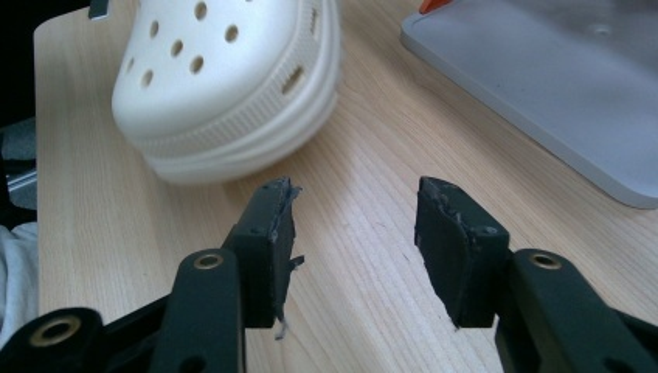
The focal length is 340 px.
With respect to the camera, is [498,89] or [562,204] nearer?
[562,204]

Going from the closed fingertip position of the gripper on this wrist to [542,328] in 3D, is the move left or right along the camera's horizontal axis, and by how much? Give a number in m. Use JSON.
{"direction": "right", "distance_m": 0.027}

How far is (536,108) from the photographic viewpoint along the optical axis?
24.3 centimetres

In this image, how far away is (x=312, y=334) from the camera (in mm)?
180

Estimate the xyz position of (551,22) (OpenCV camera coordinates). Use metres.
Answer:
(0.198, -0.145, 0.297)

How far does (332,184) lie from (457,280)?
15.8 centimetres

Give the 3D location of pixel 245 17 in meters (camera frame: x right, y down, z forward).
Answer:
(-0.039, -0.079, 0.158)

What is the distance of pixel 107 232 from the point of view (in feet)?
0.744

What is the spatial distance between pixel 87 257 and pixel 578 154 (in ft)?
1.067

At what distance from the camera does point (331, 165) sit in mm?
241

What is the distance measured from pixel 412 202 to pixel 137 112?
0.540 feet

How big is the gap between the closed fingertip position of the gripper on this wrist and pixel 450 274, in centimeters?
4.0

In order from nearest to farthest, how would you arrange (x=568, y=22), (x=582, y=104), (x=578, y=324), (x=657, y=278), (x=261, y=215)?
(x=578, y=324)
(x=261, y=215)
(x=657, y=278)
(x=582, y=104)
(x=568, y=22)

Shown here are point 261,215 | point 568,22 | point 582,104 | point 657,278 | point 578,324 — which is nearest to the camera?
point 578,324

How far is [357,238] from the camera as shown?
20.9cm

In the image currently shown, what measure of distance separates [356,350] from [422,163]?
12.8 centimetres

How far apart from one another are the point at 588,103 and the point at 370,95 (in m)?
0.158

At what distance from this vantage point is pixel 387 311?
0.184 metres

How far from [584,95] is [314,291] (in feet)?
0.784

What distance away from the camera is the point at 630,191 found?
199mm

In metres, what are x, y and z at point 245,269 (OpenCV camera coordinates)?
(-0.017, 0.018, 0.071)

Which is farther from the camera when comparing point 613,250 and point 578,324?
point 613,250

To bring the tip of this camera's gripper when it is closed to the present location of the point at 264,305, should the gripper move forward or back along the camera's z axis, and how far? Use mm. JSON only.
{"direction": "back", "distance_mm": 39}

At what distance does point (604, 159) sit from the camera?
0.694 ft

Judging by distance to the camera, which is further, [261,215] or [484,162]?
[484,162]

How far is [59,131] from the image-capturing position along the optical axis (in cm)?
28.7

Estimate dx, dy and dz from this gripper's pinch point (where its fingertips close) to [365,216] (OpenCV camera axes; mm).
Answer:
(15, 13, 104)
